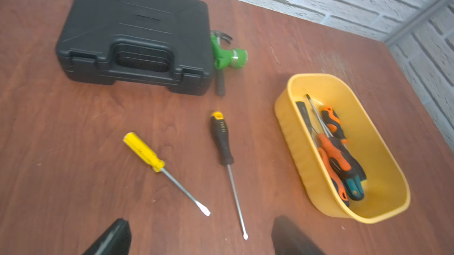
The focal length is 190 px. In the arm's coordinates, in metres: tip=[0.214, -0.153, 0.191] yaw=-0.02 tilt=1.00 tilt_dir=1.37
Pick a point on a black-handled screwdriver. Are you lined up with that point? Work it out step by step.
Black-handled screwdriver: pixel (222, 141)
Where the gripper would land if lowered vertically: (166, 225)
Gap right in the picture ≈ 0.081 m
Gap up in the picture ≈ 0.115 m
Picture right, in the arm's axes = (cos(yaw), sin(yaw)) = (cos(-0.02), sin(-0.02)) = (1.000, -0.020)
Picture up, in the arm's axes = (-sin(yaw), cos(yaw)) = (0.020, 1.000)
Move = gap right · picture right + gap up · picture up = 0.081 · (1.000, -0.020) + 0.115 · (0.020, 1.000) = (0.083, 0.113) m
New position = tip + move = (0.214, -0.153) + (0.083, 0.113) = (0.297, -0.040) m
Distance to move = √(0.083² + 0.113²) = 0.140 m
Lined up (within 0.02 m)? 0.140 ≥ 0.02, so no
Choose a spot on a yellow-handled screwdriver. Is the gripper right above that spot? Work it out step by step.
Yellow-handled screwdriver: pixel (143, 153)
Where the gripper would land if lowered vertically: (166, 225)
Gap right in the picture ≈ -0.042 m
Gap up in the picture ≈ 0.086 m
Picture right, in the arm's axes = (cos(yaw), sin(yaw)) = (cos(-0.02), sin(-0.02)) = (1.000, -0.020)
Picture up, in the arm's axes = (-sin(yaw), cos(yaw)) = (0.020, 1.000)
Move = gap right · picture right + gap up · picture up = -0.042 · (1.000, -0.020) + 0.086 · (0.020, 1.000) = (-0.040, 0.087) m
New position = tip + move = (0.214, -0.153) + (-0.040, 0.087) = (0.174, -0.066) m
Distance to move = √((-0.040)² + 0.087²) = 0.096 m
Lined up (within 0.02 m)? 0.096 ≥ 0.02, so no
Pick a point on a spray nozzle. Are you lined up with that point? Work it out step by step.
Spray nozzle: pixel (224, 55)
Where the gripper would land if lowered vertically: (166, 225)
Gap right in the picture ≈ 0.085 m
Gap up in the picture ≈ 0.275 m
Picture right, in the arm's axes = (cos(yaw), sin(yaw)) = (cos(-0.02), sin(-0.02)) = (1.000, -0.020)
Picture up, in the arm's axes = (-sin(yaw), cos(yaw)) = (0.020, 1.000)
Move = gap right · picture right + gap up · picture up = 0.085 · (1.000, -0.020) + 0.275 · (0.020, 1.000) = (0.091, 0.273) m
New position = tip + move = (0.214, -0.153) + (0.091, 0.273) = (0.305, 0.120) m
Distance to move = √(0.091² + 0.273²) = 0.288 m
Lined up (within 0.02 m)? 0.288 ≥ 0.02, so no
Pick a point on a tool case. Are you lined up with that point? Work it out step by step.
Tool case: pixel (136, 31)
Where the gripper would land if lowered vertically: (166, 225)
Gap right in the picture ≈ -0.079 m
Gap up in the picture ≈ 0.261 m
Picture right, in the arm's axes = (cos(yaw), sin(yaw)) = (cos(-0.02), sin(-0.02)) = (1.000, -0.020)
Picture up, in the arm's axes = (-sin(yaw), cos(yaw)) = (0.020, 1.000)
Move = gap right · picture right + gap up · picture up = -0.079 · (1.000, -0.020) + 0.261 · (0.020, 1.000) = (-0.074, 0.263) m
New position = tip + move = (0.214, -0.153) + (-0.074, 0.263) = (0.140, 0.110) m
Distance to move = √((-0.074)² + 0.263²) = 0.273 m
Lined up (within 0.02 m)? 0.273 ≥ 0.02, so no
